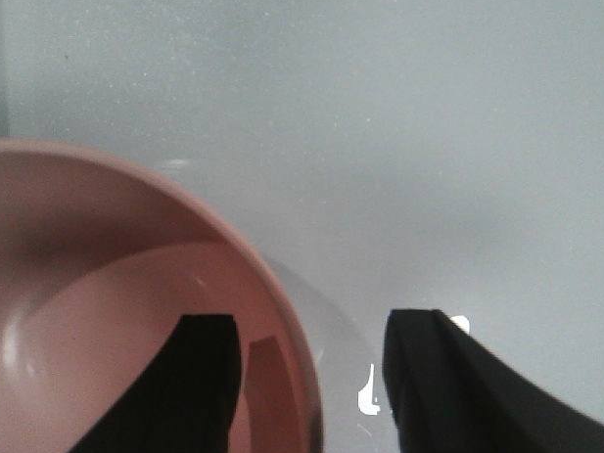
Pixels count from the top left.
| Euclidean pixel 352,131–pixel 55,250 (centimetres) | 10 |
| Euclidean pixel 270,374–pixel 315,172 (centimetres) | 7 |
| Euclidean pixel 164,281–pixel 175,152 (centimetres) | 4 |
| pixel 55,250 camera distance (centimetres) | 14 |
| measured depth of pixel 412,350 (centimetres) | 9 |
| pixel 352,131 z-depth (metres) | 0.16 |
